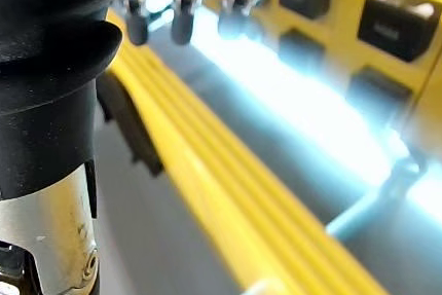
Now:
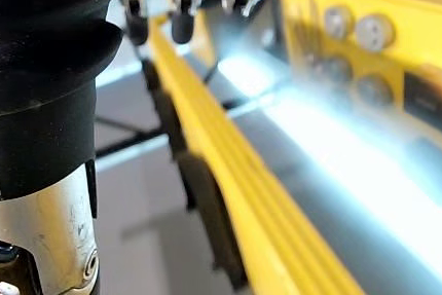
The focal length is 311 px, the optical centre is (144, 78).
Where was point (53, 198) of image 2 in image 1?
on the gripper
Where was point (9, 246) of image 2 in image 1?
on the gripper
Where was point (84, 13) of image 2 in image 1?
on the gripper
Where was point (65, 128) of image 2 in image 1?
on the gripper
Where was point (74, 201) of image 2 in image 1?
on the gripper
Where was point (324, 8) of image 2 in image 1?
out of view
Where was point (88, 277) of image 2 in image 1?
on the gripper
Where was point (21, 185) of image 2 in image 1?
on the gripper
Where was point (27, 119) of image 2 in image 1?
on the gripper
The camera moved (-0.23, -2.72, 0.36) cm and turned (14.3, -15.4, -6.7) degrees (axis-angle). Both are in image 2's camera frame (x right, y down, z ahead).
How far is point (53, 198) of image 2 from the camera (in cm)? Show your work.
Match in image 1: it moves with the camera, so can't triangulate
Estimated depth ≈ 7.6 cm
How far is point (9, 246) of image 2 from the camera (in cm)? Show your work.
Match in image 1: it moves with the camera, so can't triangulate
Estimated depth ≈ 7.5 cm
